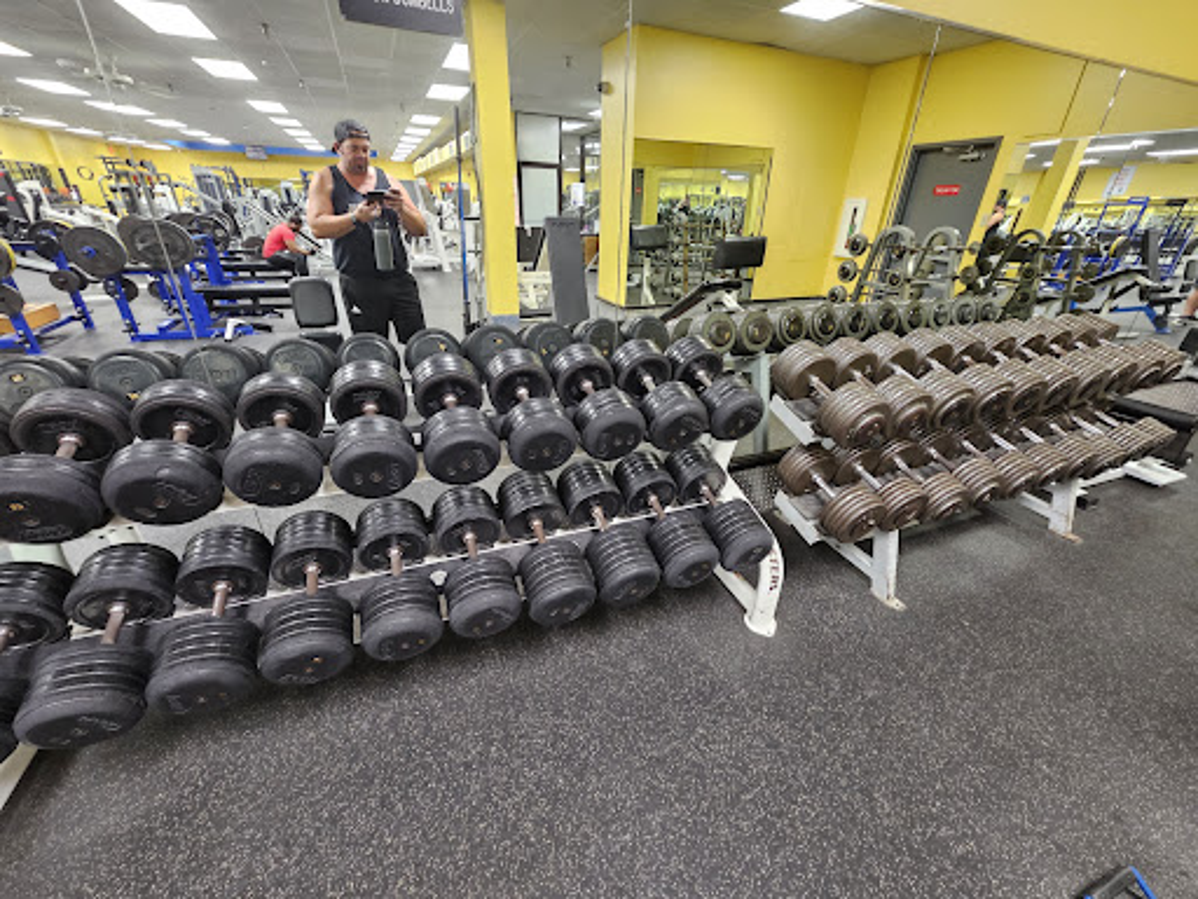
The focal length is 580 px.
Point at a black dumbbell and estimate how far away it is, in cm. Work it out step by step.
Position in the image: (101, 666)
Edge pixels: (54, 747), (148, 546)
Size in pixels = √((148 - 54)² + (747 - 546)²) = 222 px
Real size ≈ 36.0 cm
Distance = focal length × real size / size in pixels = 580 × 36.0 / 222 = 94.1 cm
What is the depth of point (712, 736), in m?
1.087
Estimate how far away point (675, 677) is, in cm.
119.3
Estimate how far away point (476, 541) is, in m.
1.181
